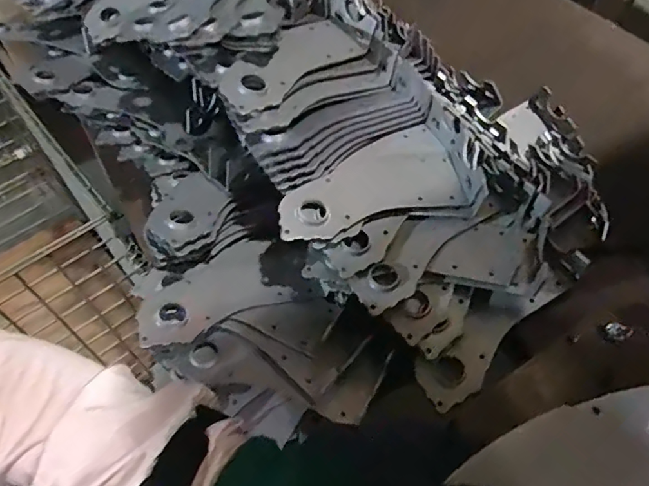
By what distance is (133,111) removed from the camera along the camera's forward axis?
59.6 cm

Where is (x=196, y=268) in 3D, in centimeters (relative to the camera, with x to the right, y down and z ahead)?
(-11.9, 2.4, 47.7)

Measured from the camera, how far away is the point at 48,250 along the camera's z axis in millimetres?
751

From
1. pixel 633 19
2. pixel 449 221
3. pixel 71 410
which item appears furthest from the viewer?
pixel 633 19

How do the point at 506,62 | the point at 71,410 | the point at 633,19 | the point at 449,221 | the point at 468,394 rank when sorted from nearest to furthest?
the point at 71,410, the point at 468,394, the point at 449,221, the point at 506,62, the point at 633,19

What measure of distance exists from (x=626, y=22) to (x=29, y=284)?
1.37m

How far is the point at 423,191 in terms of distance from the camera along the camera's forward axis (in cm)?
45.0

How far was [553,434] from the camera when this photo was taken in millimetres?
275

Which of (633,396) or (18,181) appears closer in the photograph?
(633,396)

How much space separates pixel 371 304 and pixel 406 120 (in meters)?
0.20

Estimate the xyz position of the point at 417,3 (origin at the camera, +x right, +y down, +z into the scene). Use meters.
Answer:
(0.156, -0.402, 0.840)

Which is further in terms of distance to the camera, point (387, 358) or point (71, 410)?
point (387, 358)

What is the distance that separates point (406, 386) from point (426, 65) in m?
0.38

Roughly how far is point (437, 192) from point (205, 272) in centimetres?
22.4

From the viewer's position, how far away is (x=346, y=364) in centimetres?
42.8

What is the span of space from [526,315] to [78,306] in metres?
0.70

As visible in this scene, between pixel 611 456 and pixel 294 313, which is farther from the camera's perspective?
pixel 294 313

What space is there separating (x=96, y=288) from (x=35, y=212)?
64.9cm

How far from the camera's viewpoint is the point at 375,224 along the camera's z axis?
44.5 cm

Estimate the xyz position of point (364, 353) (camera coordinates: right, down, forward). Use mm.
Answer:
(33, 92, 427)

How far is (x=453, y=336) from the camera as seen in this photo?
42.0 centimetres

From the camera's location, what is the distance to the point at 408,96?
0.49 m

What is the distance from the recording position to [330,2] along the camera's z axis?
52.5cm
